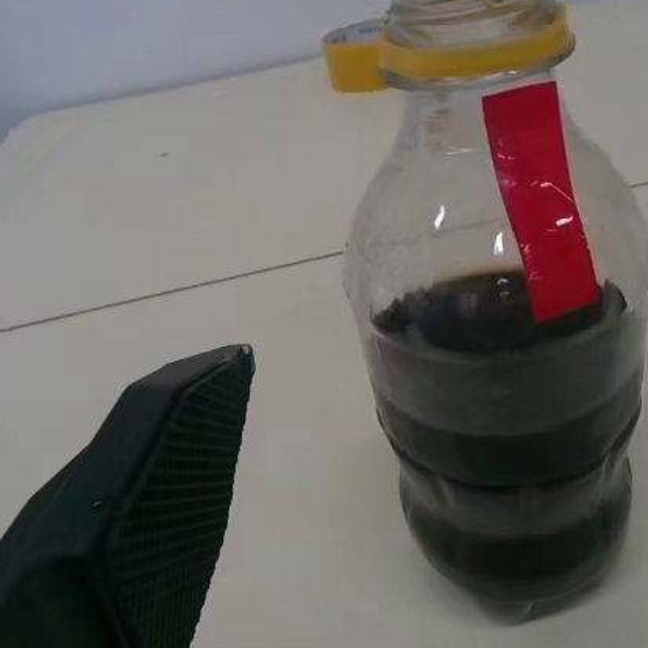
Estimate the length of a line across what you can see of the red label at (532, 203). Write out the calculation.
Physical size ≈ 1.3 cm
Edge pixels: (506, 209), (573, 195)
Size in pixels = √((573 − 506)² + (209 − 195)²) = 68 px
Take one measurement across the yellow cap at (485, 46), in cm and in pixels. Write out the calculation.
Physical size ≈ 3.4 cm
Edge pixels: (382, 66), (571, 31)
Size in pixels = √((571 − 382)² + (66 − 31)²) = 192 px
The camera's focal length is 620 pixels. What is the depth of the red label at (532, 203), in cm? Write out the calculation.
Depth = focal length × physical size / size in pixels = 620 × 1.3 / 68 = 11.9 cm
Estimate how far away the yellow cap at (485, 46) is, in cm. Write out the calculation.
Depth = focal length × physical size / size in pixels = 620 × 3.4 / 192 = 11.0 cm
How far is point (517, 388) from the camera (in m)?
0.122
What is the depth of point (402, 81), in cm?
11.2
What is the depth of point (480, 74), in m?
0.105
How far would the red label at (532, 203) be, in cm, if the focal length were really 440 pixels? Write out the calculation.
Depth = focal length × physical size / size in pixels = 440 × 1.3 / 68 = 8.4 cm
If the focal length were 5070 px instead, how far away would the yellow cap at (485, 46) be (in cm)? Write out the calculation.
Depth = focal length × physical size / size in pixels = 5070 × 3.4 / 192 = 89.8 cm
